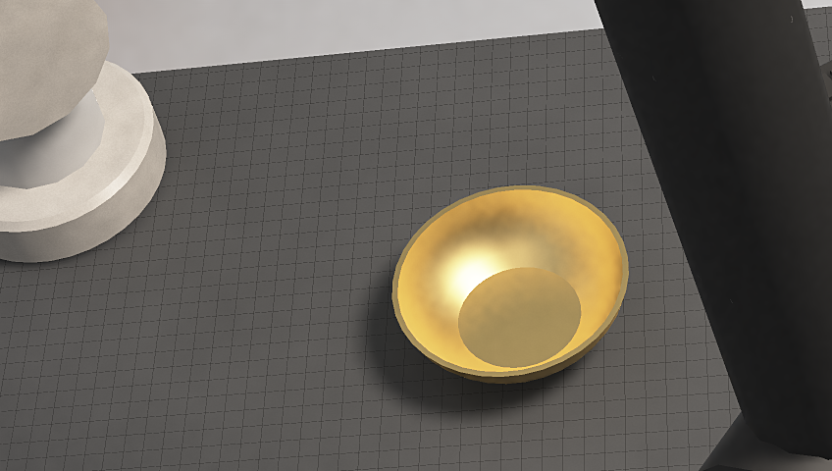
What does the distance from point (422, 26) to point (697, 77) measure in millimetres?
1493

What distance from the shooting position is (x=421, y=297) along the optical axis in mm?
1303

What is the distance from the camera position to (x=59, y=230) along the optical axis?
4.486ft

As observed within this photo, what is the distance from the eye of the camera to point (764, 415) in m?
0.995

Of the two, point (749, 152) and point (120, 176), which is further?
point (120, 176)

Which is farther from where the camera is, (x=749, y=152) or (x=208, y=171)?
(x=208, y=171)

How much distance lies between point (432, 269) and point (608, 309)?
98 mm

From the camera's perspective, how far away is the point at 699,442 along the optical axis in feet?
4.071

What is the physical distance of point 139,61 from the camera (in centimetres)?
238.1

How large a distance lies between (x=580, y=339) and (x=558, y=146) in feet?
0.446

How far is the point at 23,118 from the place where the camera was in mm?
1313

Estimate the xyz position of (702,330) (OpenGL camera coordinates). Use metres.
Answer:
(0.144, -0.048, -1.282)

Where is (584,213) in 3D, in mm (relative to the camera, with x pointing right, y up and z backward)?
(86, 11, -1301)

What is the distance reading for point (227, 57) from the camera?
2363 mm

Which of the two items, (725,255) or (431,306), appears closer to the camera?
(725,255)

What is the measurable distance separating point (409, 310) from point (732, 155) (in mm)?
429

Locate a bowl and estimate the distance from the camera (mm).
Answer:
(510, 284), 1317 mm

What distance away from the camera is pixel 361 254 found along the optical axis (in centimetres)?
135.3
